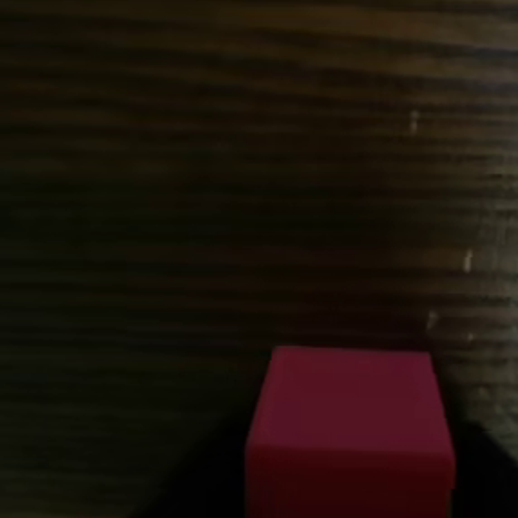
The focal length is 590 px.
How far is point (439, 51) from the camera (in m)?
0.084
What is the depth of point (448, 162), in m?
0.088
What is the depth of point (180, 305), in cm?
9.5
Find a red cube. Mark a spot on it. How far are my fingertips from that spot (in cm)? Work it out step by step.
Where the fingertips would meet: at (347, 454), depth ~ 9.6 cm
Red cube: at (348, 446), depth ~ 7.2 cm
Forward = object depth - fingertip depth = 7.2 - 9.6 = -2.4 cm
Right of the fingertips ~ 0.0 cm
Down from the fingertips ~ -1.0 cm
Distance = sqrt(forward**2 + right**2 + down**2) = sqrt((-2.4)**2 + 0.0**2 + (-1.0)**2) = 2.6 cm
